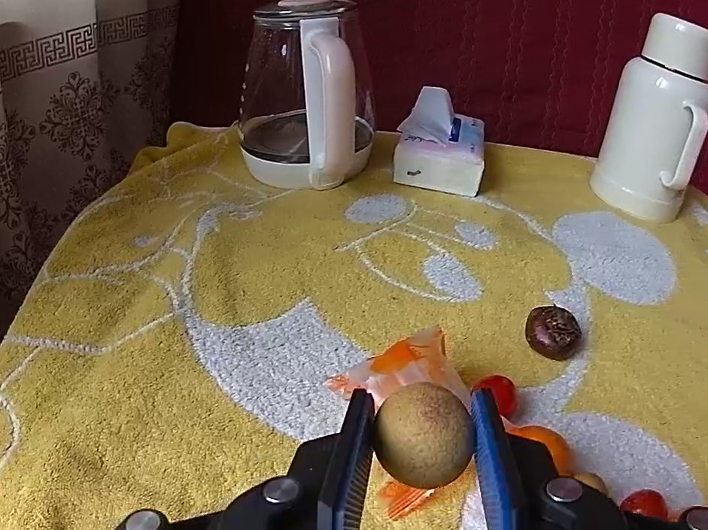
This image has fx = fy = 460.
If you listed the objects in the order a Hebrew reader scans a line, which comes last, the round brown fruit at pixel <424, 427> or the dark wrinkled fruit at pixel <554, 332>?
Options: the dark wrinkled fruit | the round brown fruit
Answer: the round brown fruit
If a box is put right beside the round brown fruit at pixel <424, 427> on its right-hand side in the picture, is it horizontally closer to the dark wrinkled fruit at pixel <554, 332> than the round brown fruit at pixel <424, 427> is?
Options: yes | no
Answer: yes
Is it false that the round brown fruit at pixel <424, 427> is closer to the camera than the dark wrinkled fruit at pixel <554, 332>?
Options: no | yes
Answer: no
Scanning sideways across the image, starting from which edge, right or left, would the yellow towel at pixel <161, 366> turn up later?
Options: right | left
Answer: right
